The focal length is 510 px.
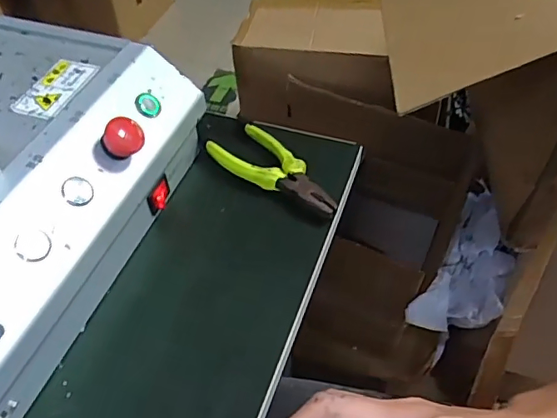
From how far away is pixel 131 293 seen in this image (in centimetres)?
41.9

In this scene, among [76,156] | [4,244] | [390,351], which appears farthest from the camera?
[390,351]

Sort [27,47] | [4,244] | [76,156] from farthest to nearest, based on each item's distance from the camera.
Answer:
[27,47] → [76,156] → [4,244]

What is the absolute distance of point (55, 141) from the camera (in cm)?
36.3

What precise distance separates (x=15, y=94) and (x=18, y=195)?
110 millimetres

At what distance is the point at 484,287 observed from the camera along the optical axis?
2.281 ft

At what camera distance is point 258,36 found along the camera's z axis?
1102 millimetres

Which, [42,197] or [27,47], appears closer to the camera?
[42,197]

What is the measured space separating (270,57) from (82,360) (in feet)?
2.523

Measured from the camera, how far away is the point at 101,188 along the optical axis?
1.213 feet

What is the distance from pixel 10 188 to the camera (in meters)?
0.333

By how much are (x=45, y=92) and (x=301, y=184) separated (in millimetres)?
225

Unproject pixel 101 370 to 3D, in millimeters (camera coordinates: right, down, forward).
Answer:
(-130, 118, 375)

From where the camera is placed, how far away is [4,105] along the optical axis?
39.0 centimetres

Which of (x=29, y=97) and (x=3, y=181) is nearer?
(x=3, y=181)

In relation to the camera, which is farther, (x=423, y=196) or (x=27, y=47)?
(x=423, y=196)

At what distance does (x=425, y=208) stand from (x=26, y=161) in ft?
2.563

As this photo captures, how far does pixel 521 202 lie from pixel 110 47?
46.8cm

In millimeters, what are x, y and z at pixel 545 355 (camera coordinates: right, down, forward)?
(345, 190, 659)

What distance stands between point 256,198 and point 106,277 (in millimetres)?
149

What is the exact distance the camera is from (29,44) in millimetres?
443

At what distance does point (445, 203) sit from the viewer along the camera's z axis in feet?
3.021

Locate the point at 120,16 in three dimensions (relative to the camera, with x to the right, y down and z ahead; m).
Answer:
(-0.625, -0.761, 2.015)
